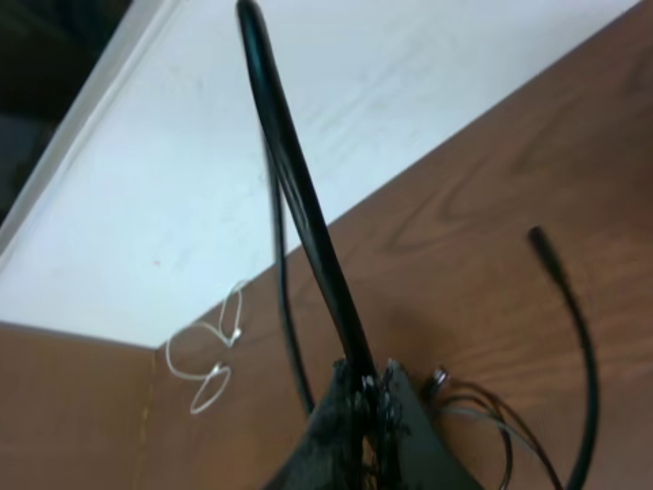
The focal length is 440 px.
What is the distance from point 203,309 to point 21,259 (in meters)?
0.33

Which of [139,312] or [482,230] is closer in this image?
[482,230]

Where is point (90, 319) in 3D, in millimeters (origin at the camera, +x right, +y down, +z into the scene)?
(-477, 151, 932)

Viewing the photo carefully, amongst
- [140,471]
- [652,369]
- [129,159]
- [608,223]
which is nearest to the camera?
[652,369]

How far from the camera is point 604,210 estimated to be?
0.40 m

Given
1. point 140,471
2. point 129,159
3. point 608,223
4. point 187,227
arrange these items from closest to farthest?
point 608,223 < point 129,159 < point 187,227 < point 140,471

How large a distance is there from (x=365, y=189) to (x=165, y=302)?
490 millimetres

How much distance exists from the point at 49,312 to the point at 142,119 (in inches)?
21.95

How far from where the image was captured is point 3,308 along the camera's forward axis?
2.855ft

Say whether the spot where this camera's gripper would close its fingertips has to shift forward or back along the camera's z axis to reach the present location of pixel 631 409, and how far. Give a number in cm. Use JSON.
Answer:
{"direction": "forward", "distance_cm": 24.3}

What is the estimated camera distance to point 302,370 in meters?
0.65

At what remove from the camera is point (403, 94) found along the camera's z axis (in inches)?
20.80

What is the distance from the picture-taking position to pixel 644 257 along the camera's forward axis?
366 millimetres

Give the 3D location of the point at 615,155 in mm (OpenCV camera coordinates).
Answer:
(286, -88, 413)

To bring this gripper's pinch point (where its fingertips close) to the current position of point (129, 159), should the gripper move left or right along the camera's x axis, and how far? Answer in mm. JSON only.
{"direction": "left", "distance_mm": 258}

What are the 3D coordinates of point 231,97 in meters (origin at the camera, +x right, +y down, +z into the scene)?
(-0.107, -0.170, 0.515)

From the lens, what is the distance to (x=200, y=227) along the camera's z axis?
71.3 cm

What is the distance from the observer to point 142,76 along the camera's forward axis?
48.9 centimetres

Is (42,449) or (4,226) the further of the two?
(42,449)

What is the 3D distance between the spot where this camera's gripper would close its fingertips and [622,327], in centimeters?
36.7

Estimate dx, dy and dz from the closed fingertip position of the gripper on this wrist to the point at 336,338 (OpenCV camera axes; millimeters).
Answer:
(8, 97, 529)

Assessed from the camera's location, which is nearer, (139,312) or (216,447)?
(216,447)

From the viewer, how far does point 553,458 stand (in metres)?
0.37

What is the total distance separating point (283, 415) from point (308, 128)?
1.348ft

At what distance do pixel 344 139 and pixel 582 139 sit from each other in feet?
0.93

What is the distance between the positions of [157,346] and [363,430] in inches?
43.35

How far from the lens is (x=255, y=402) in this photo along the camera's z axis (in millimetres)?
717
